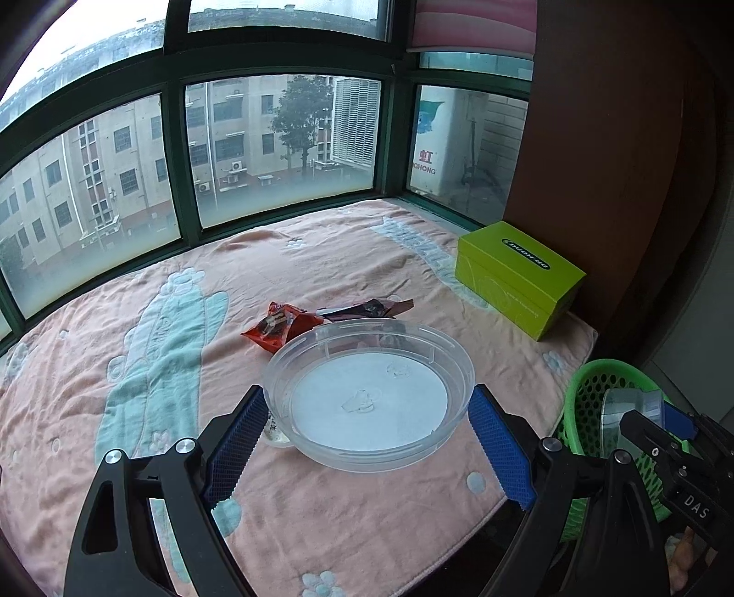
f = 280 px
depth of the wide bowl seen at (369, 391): 14 cm
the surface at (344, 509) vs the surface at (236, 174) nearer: the surface at (344, 509)
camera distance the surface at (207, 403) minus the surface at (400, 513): 8 cm
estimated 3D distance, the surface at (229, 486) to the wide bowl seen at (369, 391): 8 cm
